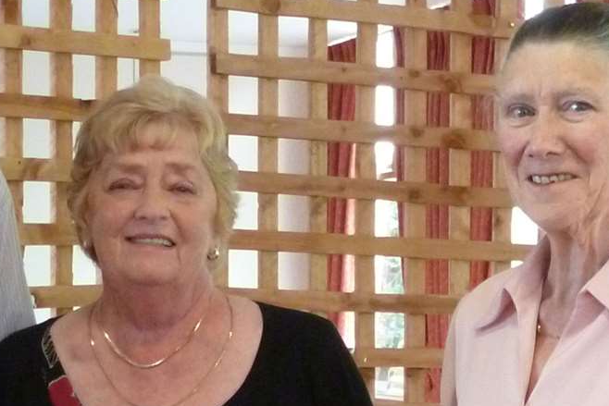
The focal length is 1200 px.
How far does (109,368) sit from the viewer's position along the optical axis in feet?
5.70

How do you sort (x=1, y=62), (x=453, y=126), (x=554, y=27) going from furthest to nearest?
(x=453, y=126), (x=1, y=62), (x=554, y=27)

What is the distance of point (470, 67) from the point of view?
3.00 metres

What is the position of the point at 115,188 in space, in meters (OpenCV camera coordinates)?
(-0.28, -0.02, 1.75)

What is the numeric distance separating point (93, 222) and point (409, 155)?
1369 millimetres

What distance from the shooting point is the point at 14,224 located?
71.8 inches

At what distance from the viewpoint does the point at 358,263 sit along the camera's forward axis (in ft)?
9.43

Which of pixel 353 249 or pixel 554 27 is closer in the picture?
pixel 554 27

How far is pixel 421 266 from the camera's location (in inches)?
115

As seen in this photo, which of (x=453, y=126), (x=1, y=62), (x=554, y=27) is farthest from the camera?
(x=453, y=126)

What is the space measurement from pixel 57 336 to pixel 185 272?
0.71 feet

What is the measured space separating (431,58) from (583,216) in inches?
133

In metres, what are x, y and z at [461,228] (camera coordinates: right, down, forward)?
(0.38, 0.07, 3.02)

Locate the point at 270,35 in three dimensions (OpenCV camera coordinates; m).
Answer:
(-0.08, -0.38, 2.74)

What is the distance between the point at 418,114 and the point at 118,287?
5.43 feet

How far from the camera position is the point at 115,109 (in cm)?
177

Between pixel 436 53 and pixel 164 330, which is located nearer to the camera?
pixel 164 330

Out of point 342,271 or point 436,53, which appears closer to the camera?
point 436,53

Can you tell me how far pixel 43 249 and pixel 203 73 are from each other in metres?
1.84

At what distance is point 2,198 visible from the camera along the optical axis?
1.81 m

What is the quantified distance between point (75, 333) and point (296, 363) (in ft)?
1.09

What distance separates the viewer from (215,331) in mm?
1779

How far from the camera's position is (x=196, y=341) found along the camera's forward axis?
69.6 inches
